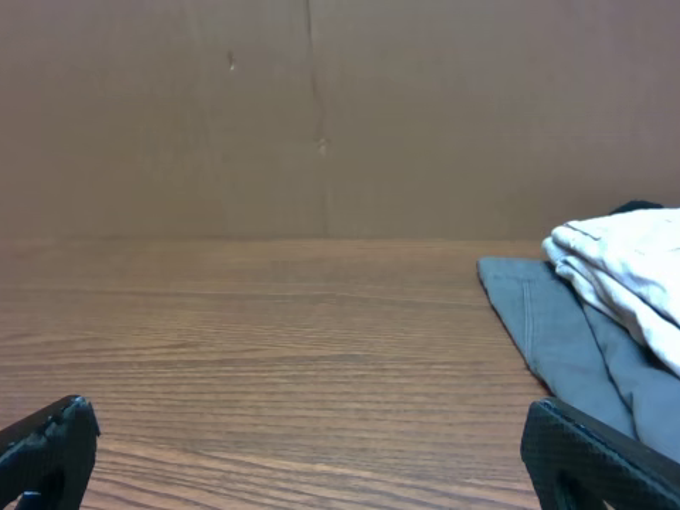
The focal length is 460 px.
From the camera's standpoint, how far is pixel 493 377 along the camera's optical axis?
0.381 meters

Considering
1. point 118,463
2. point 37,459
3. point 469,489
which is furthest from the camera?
point 118,463

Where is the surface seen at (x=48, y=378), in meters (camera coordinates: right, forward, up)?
(-0.263, 0.396, -0.112)

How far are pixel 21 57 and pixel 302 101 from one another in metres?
0.383

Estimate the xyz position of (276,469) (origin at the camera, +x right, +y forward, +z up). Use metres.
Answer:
(-0.043, 0.307, -0.144)

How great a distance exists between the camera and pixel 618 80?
20.53 inches

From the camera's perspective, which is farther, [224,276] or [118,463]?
[224,276]

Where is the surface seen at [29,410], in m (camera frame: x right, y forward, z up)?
(-0.258, 0.362, -0.129)

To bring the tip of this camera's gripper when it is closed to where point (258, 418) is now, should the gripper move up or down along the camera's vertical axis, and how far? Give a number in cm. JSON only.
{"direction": "down", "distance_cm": 9.1}

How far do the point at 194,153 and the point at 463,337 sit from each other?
421 mm

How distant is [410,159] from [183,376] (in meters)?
0.374

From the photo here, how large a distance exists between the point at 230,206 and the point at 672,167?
552 millimetres

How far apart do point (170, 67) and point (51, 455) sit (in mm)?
582

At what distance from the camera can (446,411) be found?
350 millimetres

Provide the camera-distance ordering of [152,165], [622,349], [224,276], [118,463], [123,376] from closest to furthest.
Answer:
[118,463] < [622,349] < [123,376] < [224,276] < [152,165]

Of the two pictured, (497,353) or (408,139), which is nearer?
(497,353)

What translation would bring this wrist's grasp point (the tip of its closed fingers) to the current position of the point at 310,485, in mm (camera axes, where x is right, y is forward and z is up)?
(-13, 201, -115)

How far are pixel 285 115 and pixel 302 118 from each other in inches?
0.87

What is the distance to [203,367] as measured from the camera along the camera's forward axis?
1.332ft

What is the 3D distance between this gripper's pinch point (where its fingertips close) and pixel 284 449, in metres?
0.251

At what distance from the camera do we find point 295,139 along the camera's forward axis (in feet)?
1.942

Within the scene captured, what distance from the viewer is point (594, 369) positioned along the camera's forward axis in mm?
359

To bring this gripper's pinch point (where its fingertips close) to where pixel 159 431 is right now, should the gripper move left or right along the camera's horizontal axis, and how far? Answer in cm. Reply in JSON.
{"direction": "left", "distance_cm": 13.0}

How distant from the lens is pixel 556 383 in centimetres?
35.3

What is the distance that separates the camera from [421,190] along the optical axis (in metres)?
0.605

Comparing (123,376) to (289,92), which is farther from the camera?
(289,92)

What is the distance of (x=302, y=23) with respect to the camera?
0.526m
